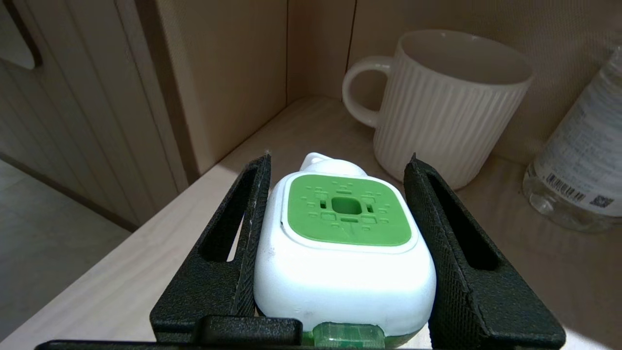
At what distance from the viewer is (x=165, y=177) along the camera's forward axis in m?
0.791

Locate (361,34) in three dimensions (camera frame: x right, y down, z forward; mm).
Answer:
(45, -129, 281)

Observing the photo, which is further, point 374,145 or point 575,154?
point 374,145

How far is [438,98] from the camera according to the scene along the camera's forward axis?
20.4 cm

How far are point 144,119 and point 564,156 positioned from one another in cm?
73.7

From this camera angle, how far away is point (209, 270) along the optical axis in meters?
0.074

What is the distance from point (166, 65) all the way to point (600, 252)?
0.314 metres

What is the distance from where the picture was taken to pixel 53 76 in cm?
72.4

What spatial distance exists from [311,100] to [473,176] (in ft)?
0.569

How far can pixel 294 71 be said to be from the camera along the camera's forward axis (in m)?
0.314

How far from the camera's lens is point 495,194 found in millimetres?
254

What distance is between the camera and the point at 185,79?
0.633 feet

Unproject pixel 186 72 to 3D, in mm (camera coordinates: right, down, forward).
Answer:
(-76, -65, 191)

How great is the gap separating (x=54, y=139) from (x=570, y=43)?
48.55 inches

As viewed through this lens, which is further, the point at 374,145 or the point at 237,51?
the point at 374,145

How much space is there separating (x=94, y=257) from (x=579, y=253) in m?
1.223

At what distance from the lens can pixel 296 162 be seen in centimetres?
26.5

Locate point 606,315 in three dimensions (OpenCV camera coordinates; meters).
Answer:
(0.177, 0.082, 0.189)

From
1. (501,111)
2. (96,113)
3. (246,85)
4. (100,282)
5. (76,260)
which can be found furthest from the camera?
(76,260)

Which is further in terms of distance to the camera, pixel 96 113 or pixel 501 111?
pixel 96 113

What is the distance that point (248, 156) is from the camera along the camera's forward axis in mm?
263

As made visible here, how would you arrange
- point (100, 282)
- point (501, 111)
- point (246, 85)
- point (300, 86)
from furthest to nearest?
point (300, 86) > point (246, 85) > point (501, 111) > point (100, 282)
